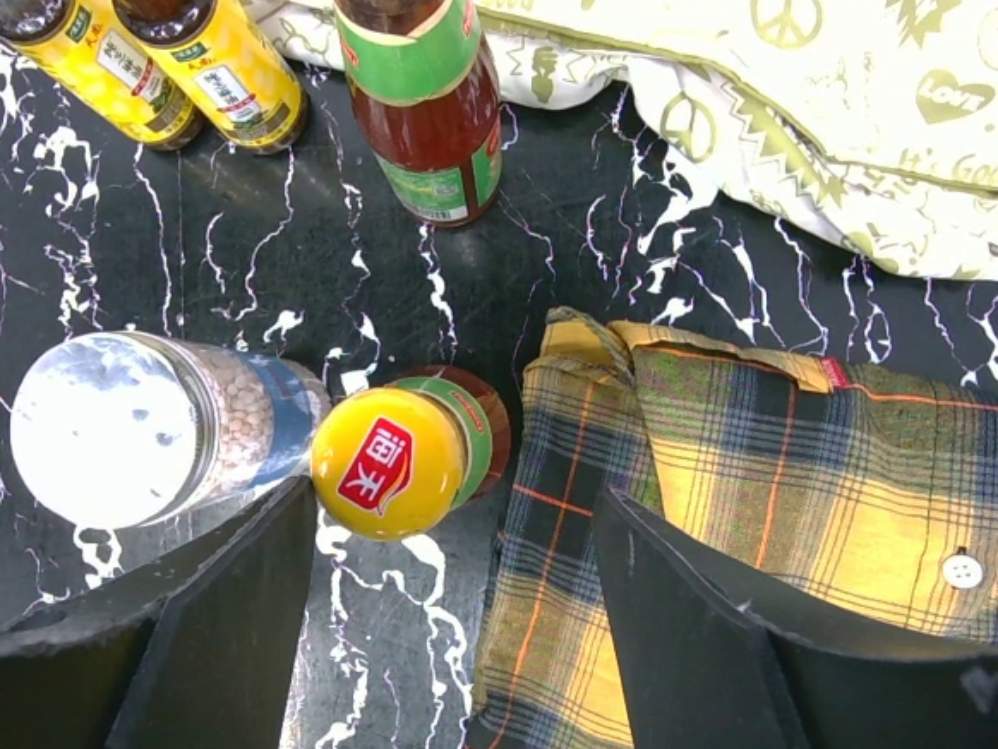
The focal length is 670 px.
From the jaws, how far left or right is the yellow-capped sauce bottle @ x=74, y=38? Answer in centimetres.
My estimate is 13.8 centimetres left.

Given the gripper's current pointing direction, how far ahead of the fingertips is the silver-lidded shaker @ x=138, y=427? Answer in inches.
Around 1.5 inches to go.

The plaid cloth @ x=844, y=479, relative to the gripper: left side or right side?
Confirmed: right.

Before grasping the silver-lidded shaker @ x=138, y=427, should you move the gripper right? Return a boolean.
False

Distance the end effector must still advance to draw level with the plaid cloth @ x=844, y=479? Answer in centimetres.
Approximately 7.2 centimetres.

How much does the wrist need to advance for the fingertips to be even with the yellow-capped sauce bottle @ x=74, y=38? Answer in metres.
0.184 metres along the approach axis.

